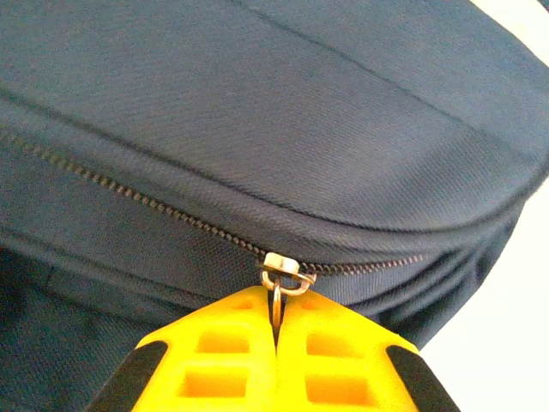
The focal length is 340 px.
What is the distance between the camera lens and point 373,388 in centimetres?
5.5

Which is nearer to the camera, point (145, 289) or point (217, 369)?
point (217, 369)

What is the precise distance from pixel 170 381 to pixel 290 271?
34 millimetres

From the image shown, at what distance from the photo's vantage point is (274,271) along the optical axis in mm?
79

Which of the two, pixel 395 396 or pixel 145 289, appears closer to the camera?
pixel 395 396

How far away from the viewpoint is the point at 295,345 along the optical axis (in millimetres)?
64

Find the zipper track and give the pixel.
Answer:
(129,196)

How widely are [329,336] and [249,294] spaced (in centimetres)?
2.4

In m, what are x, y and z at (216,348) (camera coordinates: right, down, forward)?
(-0.012, 0.031, 0.072)

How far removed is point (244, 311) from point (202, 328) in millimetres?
11

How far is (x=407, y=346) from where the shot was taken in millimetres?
64

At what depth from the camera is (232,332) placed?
2.81 inches

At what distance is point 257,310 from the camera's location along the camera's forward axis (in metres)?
0.077

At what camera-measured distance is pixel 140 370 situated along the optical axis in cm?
5.6

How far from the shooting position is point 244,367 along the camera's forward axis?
0.058 meters

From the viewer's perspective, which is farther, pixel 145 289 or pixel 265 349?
pixel 145 289

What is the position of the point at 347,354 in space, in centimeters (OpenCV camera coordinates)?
(1.6, 3.1, 6.9)
